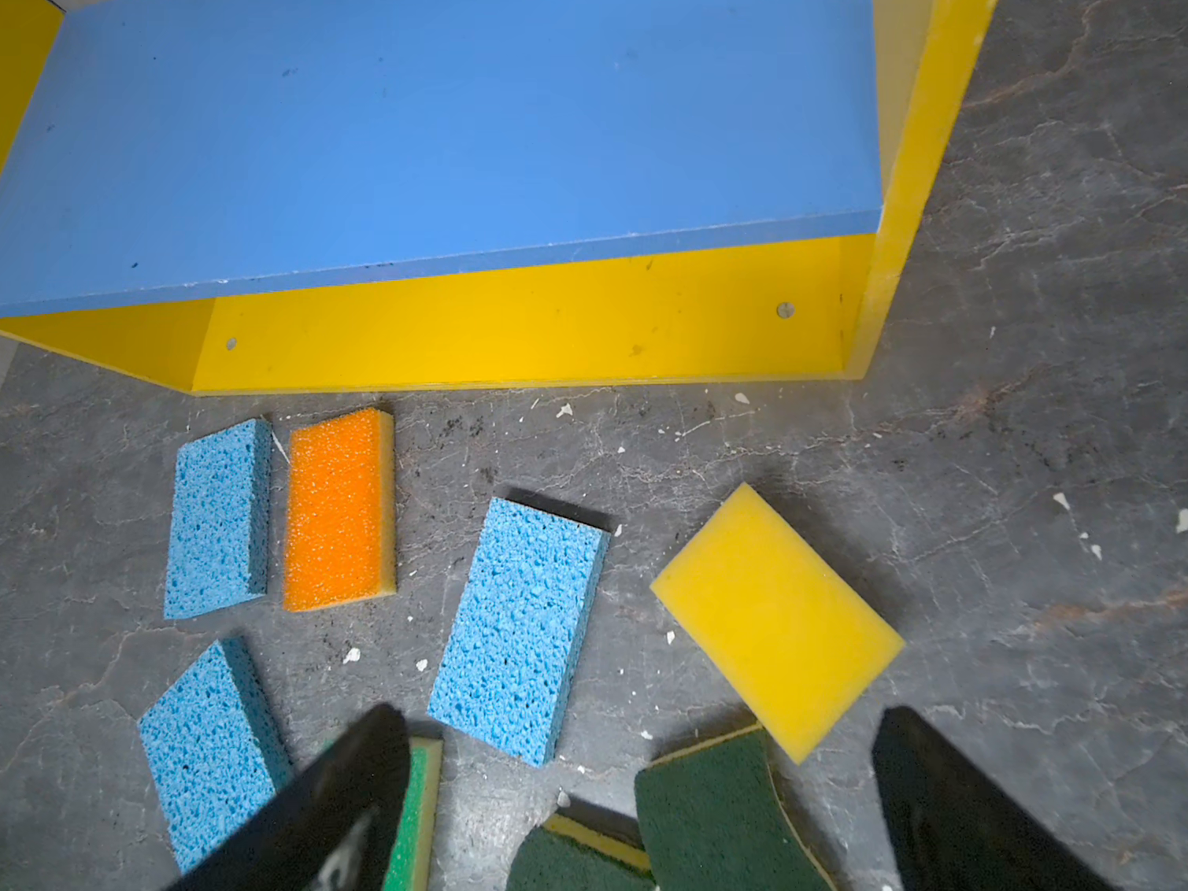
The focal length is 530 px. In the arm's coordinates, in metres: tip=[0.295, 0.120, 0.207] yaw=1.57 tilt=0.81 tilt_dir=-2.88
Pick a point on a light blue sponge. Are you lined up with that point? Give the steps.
Light blue sponge: at (531, 581)
Spot straight below the gripper: (732, 651)
Gap right in the picture ≈ -0.113 m
Gap up in the picture ≈ 0.033 m
Picture right, in the arm's axes = (cos(yaw), sin(yaw)) = (cos(1.57), sin(1.57)) = (0.001, 1.000)
Picture up, in the arm's axes = (-sin(yaw), cos(yaw)) = (-1.000, 0.001)
Move = gap right * picture right + gap up * picture up = -0.113 * (0.001, 1.000) + 0.033 * (-1.000, 0.001) = (-0.033, -0.113) m
Target = tip + move = (0.295, 0.120) + (-0.033, -0.113) = (0.262, 0.007) m
Distance to move = sqrt((-0.033)^2 + (-0.113)^2) = 0.118 m
Lined up (within 0.02 m)? 0.118 >= 0.02, so no
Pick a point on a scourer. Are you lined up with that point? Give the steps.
Scourer: at (779, 620)
Spot straight below the gripper: (732, 651)
Gap right in the picture ≈ 0.022 m
Gap up in the picture ≈ 0.013 m
Picture right, in the arm's axes = (cos(yaw), sin(yaw)) = (cos(1.57), sin(1.57)) = (0.001, 1.000)
Picture up, in the arm's axes = (-sin(yaw), cos(yaw)) = (-1.000, 0.001)
Move = gap right * picture right + gap up * picture up = 0.022 * (0.001, 1.000) + 0.013 * (-1.000, 0.001) = (-0.013, 0.022) m
Target = tip + move = (0.295, 0.120) + (-0.013, 0.022) = (0.282, 0.142) m
Distance to move = sqrt((-0.013)^2 + 0.022^2) = 0.026 m
Lined up (within 0.02 m)? 0.026 >= 0.02, so no
